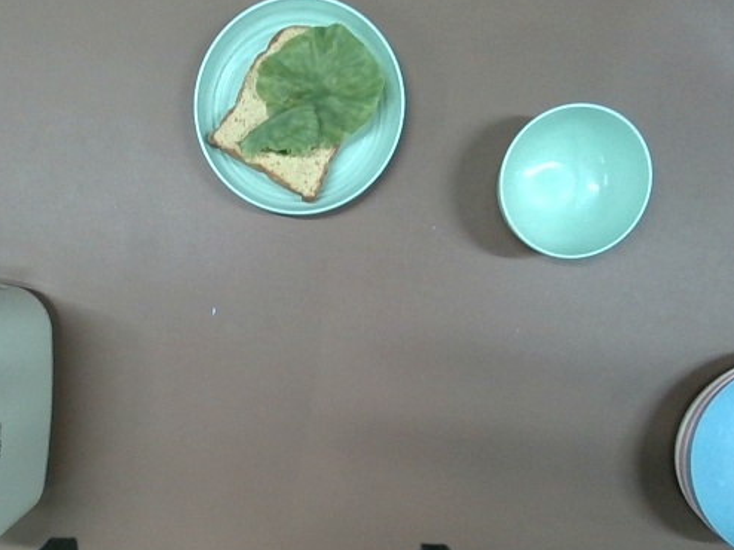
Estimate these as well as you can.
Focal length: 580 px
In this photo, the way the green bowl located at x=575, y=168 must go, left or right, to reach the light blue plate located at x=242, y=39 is left.
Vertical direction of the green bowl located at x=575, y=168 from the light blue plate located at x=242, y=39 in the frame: down
